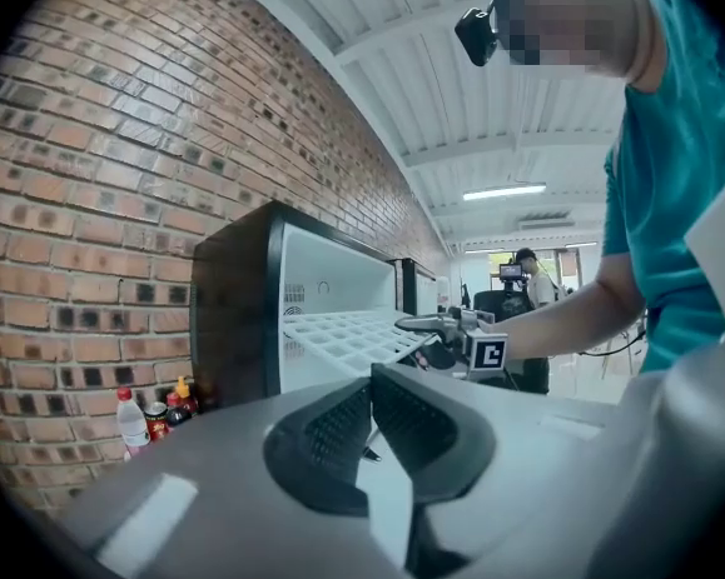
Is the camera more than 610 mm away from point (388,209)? yes
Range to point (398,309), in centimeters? Point (398,309) lies at roughly 51.8 cm from the camera.
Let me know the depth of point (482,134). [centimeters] Looking through the camera, point (482,134) is about 146.4 cm away.
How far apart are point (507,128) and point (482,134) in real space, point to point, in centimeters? The 3D distance between point (507,128) and point (482,134) comes to 29.0 cm.
